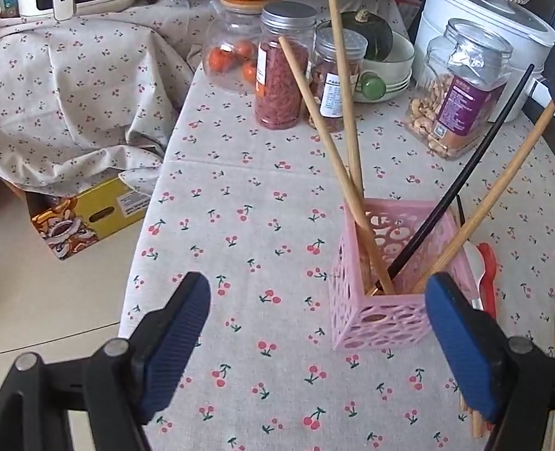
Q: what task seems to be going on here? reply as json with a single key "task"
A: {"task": "sorting utensils into or out of a holder"}
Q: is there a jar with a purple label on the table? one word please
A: yes
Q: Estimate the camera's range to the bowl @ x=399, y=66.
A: 38.8 cm.
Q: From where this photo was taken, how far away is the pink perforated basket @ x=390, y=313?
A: 19.2 cm.
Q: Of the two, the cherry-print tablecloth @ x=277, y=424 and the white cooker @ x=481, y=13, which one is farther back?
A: The white cooker.
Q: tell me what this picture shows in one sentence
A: a robot gripper's view of a table with a cherry-print cloth, where a pink basket holds some long sticks, with jars and bowls behind it.
